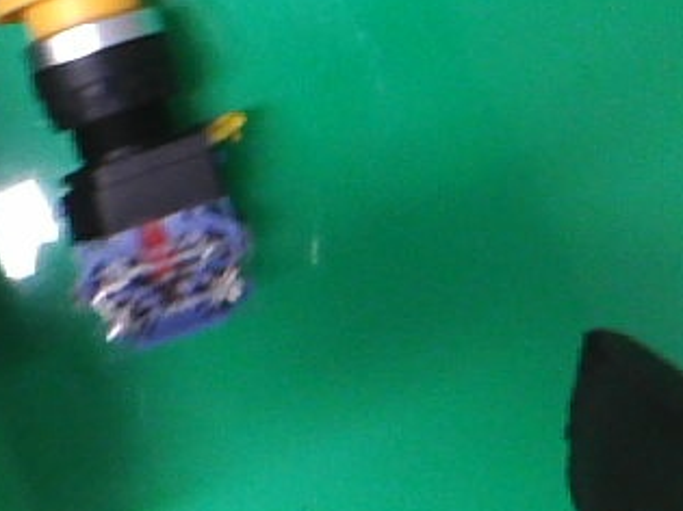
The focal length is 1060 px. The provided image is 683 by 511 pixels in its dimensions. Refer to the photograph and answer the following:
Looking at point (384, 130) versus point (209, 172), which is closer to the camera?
point (209, 172)

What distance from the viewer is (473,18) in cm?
24.5

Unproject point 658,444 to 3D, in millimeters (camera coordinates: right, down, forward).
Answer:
(28, 16, 103)

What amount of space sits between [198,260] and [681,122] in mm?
117

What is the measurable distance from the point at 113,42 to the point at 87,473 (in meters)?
0.096

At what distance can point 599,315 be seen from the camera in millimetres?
253

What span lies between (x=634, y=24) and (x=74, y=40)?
5.05 inches

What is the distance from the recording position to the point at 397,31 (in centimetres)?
24.3

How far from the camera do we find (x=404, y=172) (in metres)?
0.245

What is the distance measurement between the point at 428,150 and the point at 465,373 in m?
0.051

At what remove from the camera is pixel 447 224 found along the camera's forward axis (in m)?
0.247

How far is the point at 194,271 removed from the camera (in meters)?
0.211

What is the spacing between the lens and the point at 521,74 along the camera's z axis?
24.8cm

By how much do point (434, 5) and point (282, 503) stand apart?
11.7 centimetres

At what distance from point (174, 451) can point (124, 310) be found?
4.5cm

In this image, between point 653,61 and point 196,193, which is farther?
point 653,61

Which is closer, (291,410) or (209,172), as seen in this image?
(209,172)

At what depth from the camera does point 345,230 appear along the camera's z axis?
0.244m

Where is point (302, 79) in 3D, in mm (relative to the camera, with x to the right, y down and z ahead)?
(-9, -40, 240)

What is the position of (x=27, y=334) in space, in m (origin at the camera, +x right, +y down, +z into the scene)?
(-0.069, 0.018, 0.233)

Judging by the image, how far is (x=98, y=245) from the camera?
20.9 centimetres
